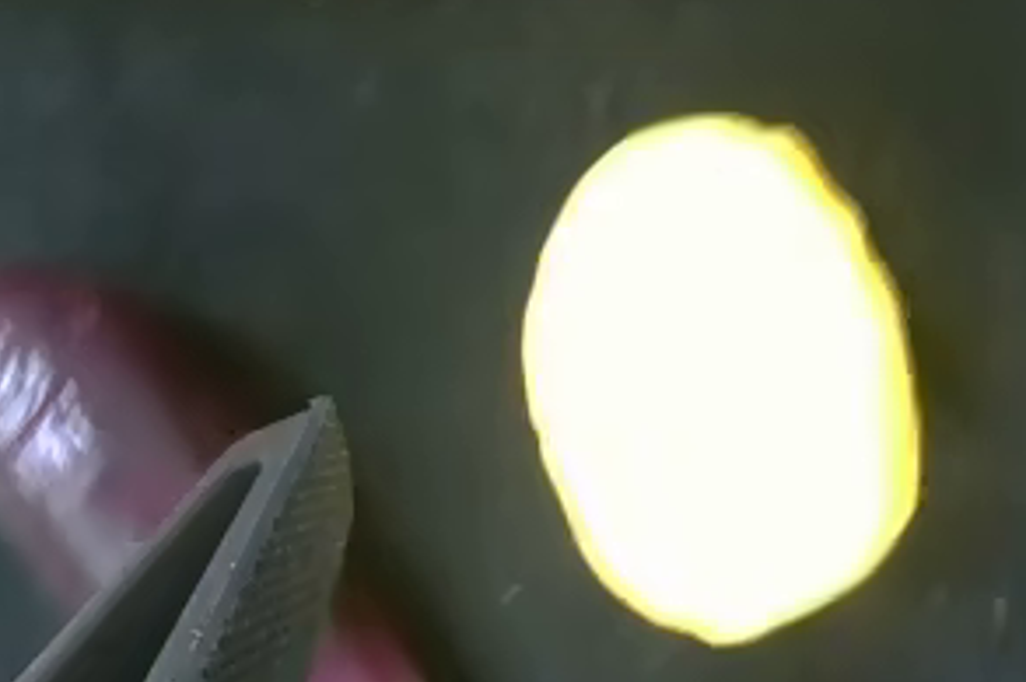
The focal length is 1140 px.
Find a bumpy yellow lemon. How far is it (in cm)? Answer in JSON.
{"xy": [709, 347], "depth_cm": 15.9}
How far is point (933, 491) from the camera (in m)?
0.211
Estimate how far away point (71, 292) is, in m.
0.191
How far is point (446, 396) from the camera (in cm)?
21.5
